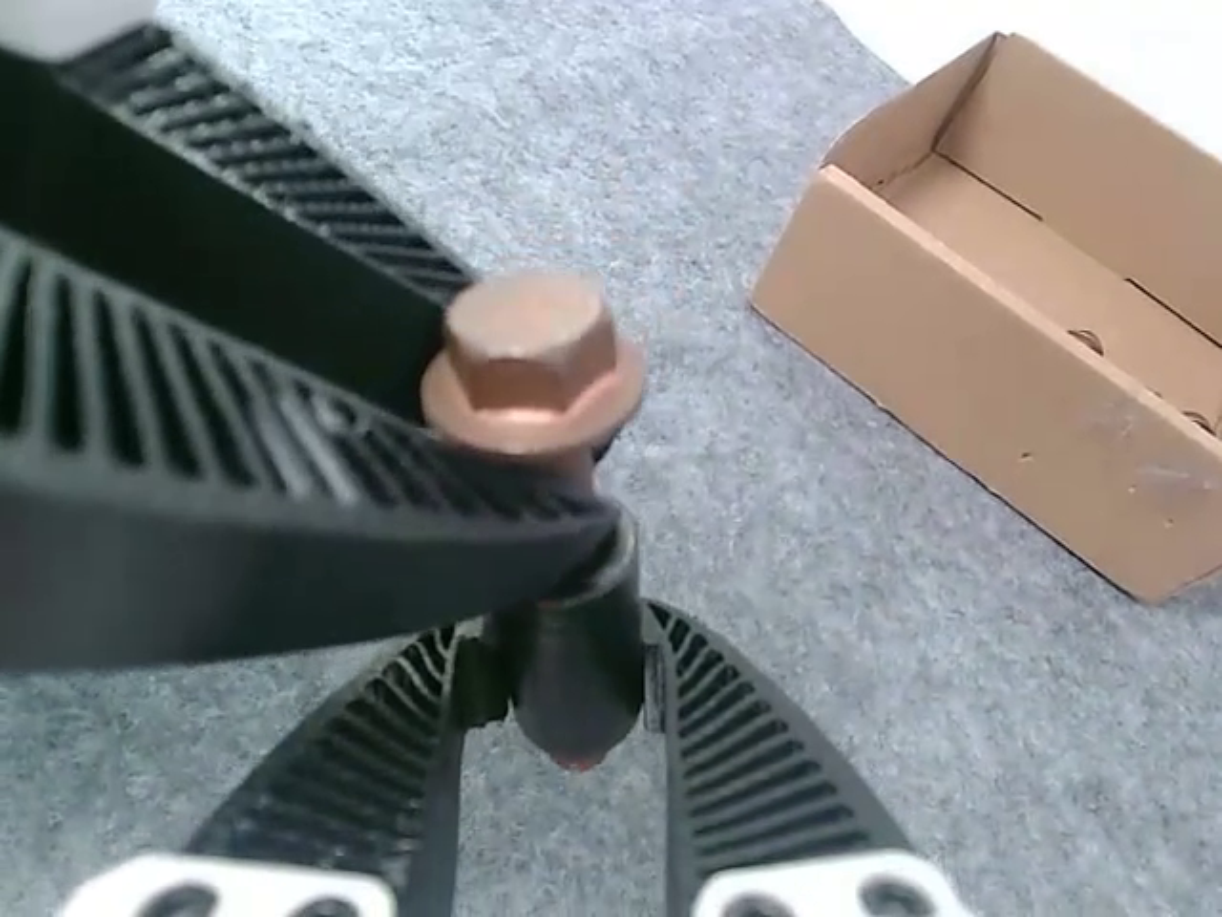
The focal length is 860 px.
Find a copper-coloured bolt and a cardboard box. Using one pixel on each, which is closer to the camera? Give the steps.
Copper-coloured bolt: at (537, 381), depth ≈ 7.7 cm
Cardboard box: at (1003, 228), depth ≈ 42.7 cm
Comparison: 7.7 < 42.7
Closer to the camera: copper-coloured bolt
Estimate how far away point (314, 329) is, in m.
0.088
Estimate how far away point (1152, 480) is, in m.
0.280
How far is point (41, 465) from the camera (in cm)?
5.2
